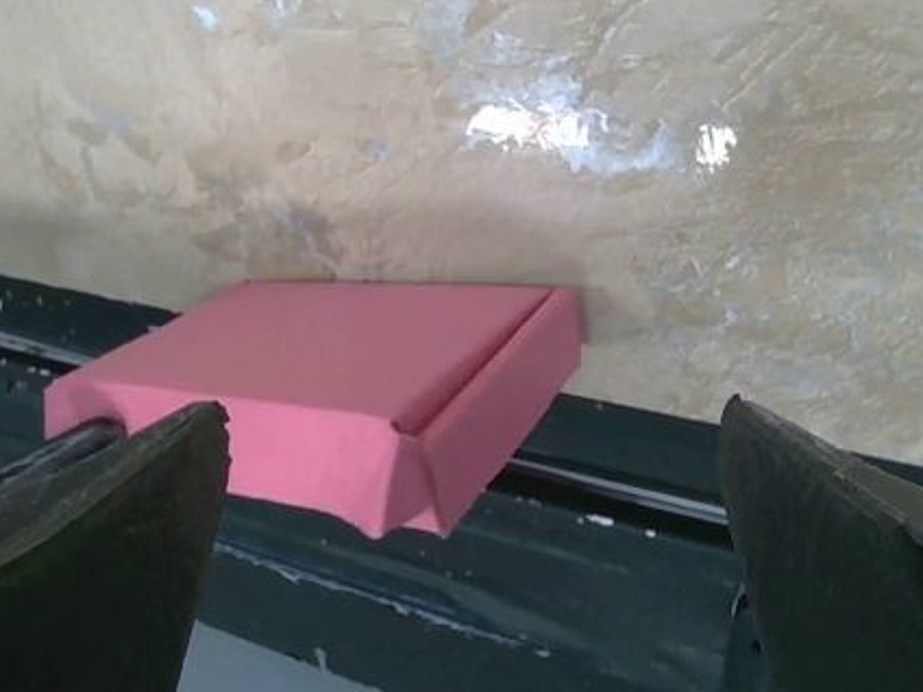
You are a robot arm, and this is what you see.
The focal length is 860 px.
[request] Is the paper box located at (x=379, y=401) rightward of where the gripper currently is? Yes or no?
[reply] no
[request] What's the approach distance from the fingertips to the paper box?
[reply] about 2.4 centimetres
